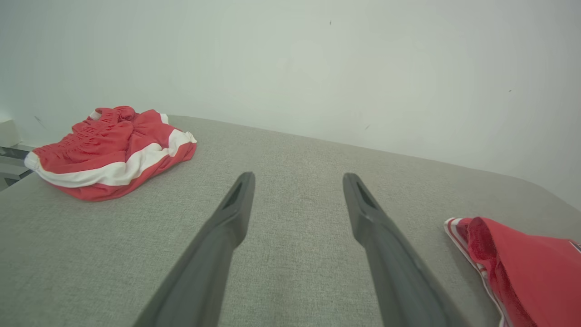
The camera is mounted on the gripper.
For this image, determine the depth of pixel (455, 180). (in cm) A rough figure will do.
I'd say 43 cm.
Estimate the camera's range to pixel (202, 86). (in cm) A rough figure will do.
It's 62 cm away.
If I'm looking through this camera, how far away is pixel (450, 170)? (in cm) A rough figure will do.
48 cm or so.
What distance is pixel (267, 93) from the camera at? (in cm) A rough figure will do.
About 63 cm from the camera.
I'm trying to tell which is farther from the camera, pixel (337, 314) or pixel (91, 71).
Pixel (91, 71) is farther.
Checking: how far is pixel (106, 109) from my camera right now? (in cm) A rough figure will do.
I'd estimate 34 cm.
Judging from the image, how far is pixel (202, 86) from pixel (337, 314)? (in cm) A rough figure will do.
Around 64 cm.
